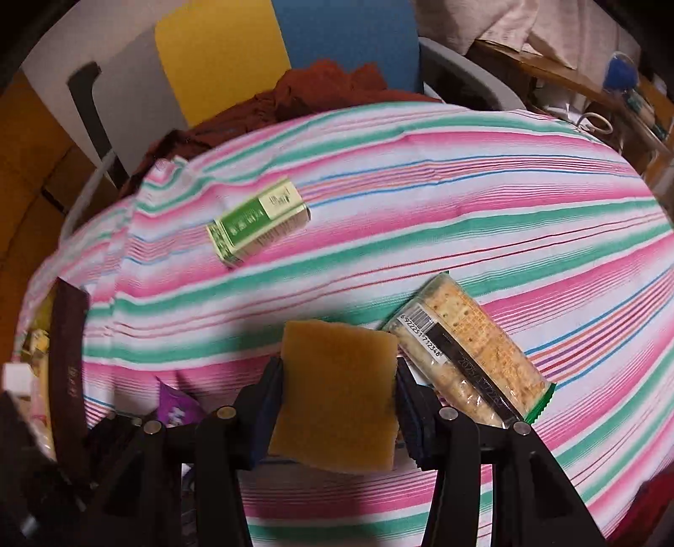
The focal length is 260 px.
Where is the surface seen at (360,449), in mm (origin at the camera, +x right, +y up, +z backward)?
(10, -63, -94)

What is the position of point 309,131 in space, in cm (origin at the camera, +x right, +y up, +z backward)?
(-2.7, 17.1, -23.3)

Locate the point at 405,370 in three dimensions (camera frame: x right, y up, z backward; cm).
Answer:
(2.9, -3.2, -10.4)

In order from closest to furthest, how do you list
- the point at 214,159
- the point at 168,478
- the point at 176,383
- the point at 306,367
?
the point at 168,478, the point at 306,367, the point at 176,383, the point at 214,159

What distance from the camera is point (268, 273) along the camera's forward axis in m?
0.18

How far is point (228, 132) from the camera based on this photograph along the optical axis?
0.51 metres

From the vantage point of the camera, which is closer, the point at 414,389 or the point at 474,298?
the point at 414,389

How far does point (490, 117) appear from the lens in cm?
20.6

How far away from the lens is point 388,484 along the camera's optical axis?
0.375ft

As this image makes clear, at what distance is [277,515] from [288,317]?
0.13 m

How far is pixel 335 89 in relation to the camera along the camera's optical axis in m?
0.24

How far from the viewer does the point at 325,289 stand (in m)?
0.17

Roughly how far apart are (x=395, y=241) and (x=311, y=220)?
0.07 metres

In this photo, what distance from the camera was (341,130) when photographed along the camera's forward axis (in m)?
0.23

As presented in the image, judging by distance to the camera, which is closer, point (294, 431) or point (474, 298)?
point (294, 431)

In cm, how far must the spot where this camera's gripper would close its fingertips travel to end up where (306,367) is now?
2.4

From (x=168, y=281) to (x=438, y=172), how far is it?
256 mm

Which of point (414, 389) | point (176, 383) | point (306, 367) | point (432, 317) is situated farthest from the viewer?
point (176, 383)

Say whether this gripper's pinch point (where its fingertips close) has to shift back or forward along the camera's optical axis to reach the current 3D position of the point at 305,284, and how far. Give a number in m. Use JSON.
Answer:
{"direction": "forward", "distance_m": 0.046}

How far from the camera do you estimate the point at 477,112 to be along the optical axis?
208 mm

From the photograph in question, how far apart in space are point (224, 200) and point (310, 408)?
0.663ft

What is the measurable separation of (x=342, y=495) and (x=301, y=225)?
0.19 meters

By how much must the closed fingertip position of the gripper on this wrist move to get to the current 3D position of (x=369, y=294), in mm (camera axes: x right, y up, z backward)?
(20, 37, -35)

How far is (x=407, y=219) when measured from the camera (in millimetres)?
181

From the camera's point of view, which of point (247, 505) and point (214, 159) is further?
point (214, 159)

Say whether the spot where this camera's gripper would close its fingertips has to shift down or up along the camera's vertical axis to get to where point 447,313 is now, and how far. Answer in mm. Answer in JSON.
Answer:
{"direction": "up", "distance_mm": 27}

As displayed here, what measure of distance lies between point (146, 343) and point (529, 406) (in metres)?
0.28
